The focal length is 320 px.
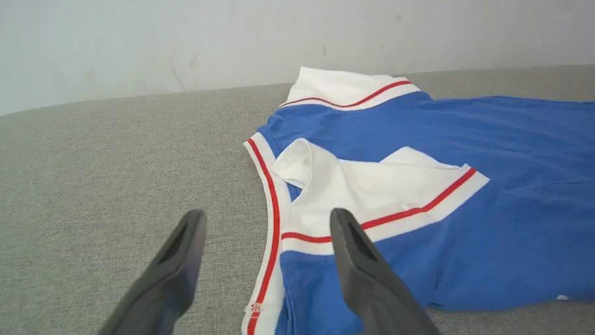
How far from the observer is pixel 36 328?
0.18 meters

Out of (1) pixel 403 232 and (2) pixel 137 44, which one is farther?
(2) pixel 137 44

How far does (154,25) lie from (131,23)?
0.04 meters

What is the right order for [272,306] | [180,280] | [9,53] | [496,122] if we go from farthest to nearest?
[9,53]
[496,122]
[272,306]
[180,280]

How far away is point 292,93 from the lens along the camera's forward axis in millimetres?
389

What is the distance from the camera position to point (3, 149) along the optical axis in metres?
0.34

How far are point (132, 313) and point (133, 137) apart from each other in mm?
317

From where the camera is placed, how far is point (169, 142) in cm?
32.7

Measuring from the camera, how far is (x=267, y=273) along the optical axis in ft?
0.68

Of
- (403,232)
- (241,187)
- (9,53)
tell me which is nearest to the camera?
(403,232)

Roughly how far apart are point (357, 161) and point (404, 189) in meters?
0.04

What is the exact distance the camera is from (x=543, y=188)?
26.4 centimetres

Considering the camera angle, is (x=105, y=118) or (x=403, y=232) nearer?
(x=403, y=232)

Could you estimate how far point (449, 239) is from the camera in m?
0.22

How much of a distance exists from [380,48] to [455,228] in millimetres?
454

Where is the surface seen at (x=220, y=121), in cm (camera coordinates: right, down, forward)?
(-8.7, -5.2, 36.3)

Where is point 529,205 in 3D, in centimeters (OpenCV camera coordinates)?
(17.3, 2.9, 24.7)

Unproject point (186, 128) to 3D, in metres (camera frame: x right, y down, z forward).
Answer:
(-0.122, -0.042, 0.350)

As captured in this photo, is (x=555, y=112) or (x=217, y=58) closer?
(x=555, y=112)

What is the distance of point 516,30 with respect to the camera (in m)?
0.61

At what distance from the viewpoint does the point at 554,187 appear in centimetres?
26.5

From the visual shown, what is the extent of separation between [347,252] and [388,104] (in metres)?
0.30

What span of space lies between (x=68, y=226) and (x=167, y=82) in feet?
1.29
